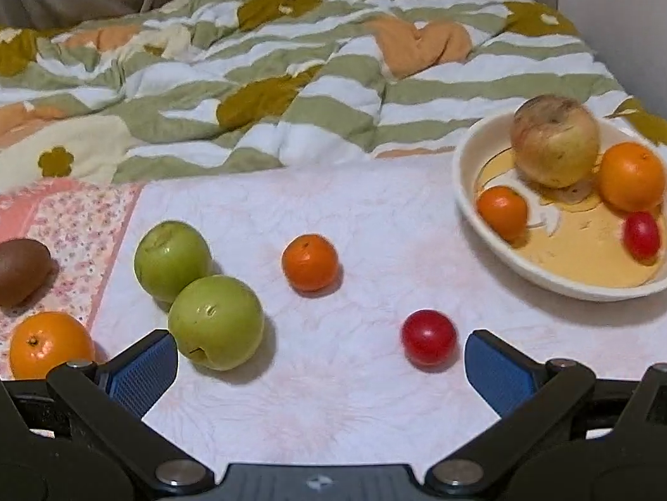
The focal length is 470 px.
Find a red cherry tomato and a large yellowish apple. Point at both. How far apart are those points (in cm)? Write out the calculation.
Red cherry tomato: at (429, 335), depth: about 24.6 cm
Large yellowish apple: at (555, 135), depth: about 29.9 cm
Gap across the image: about 16.3 cm
Depth gap = 29.9 - 24.6 = 5.3 cm
Distance = sqrt(gap across the image^2 + depth gap^2) = sqrt(16.3^2 + 5.3^2) = 17.1 cm
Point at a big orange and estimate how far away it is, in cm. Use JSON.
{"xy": [49, 338], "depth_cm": 23.9}
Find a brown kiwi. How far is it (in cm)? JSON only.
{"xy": [17, 266], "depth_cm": 30.2}
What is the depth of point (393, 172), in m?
0.376
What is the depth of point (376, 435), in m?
0.231
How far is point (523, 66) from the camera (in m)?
0.809
